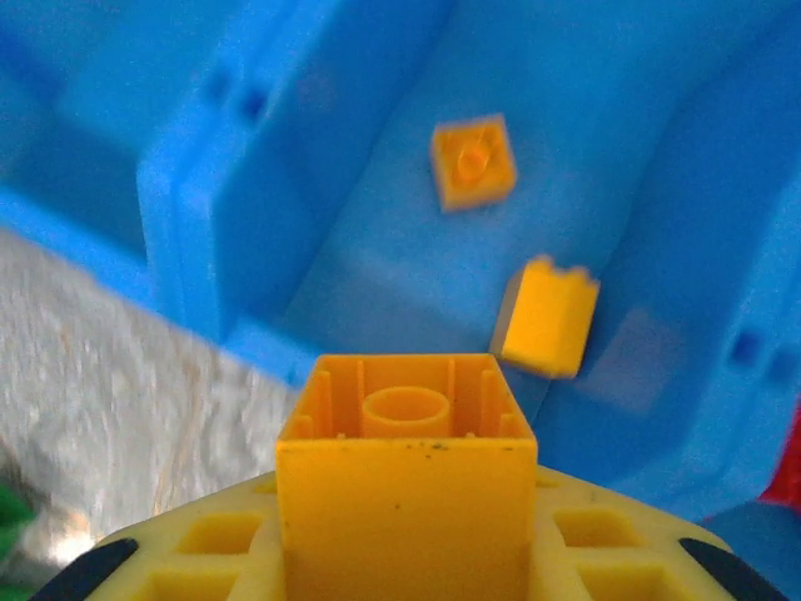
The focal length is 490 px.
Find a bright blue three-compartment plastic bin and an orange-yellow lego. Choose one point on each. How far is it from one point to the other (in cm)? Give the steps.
Bright blue three-compartment plastic bin: pixel (220, 155), depth ≈ 12.3 cm
Orange-yellow lego: pixel (471, 153), depth ≈ 22.5 cm
Gap in the image plane ≈ 8.4 cm
Depth gap = 22.5 − 12.3 = 10.2 cm
Total distance = √(gap in the image plane² + depth gap²) = √(8.4² + 10.2²) = 13.2 cm
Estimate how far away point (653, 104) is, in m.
0.248
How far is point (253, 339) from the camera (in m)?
0.171
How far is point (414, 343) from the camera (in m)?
0.227
